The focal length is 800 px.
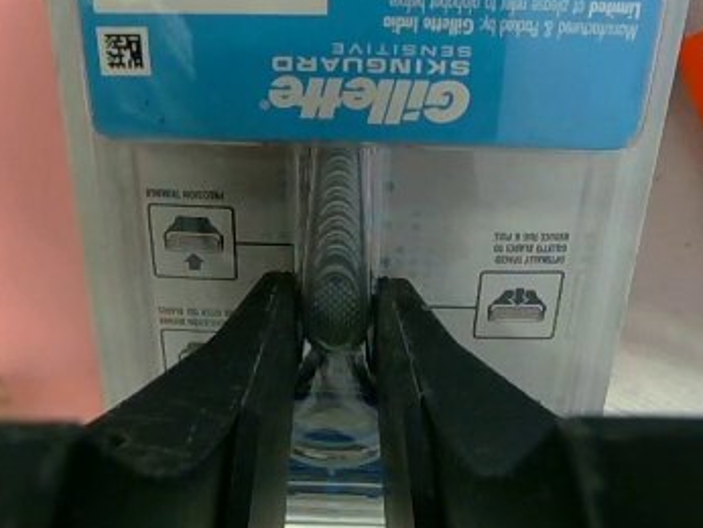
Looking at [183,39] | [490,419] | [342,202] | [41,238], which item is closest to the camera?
[490,419]

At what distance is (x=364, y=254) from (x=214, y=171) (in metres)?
0.029

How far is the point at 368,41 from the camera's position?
110mm

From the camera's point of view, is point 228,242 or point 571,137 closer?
point 571,137

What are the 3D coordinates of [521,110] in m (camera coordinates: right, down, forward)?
(0.025, -0.022, 0.115)

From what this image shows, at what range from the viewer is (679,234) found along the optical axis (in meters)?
0.314

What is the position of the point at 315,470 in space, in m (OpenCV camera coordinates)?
(-0.007, 0.040, 0.161)

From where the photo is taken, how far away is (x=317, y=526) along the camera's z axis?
169mm

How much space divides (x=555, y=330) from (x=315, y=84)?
0.234 ft

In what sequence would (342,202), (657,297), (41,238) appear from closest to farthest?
(342,202) → (41,238) → (657,297)

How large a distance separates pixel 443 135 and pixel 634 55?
0.030m

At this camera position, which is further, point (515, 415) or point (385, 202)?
point (385, 202)

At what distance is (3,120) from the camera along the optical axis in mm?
240

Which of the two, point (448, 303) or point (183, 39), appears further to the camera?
point (448, 303)

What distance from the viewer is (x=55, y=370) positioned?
0.215 meters

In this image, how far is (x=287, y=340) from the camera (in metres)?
0.117

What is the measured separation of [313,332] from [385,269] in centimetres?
1.7

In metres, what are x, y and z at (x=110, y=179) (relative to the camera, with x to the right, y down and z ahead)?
(-0.041, -0.014, 0.135)

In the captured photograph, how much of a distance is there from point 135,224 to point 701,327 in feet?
0.794

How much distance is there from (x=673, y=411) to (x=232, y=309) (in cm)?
22.2

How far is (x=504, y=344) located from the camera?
0.155 meters

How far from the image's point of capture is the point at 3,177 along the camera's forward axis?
0.779 feet

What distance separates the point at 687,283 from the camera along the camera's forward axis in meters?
0.312
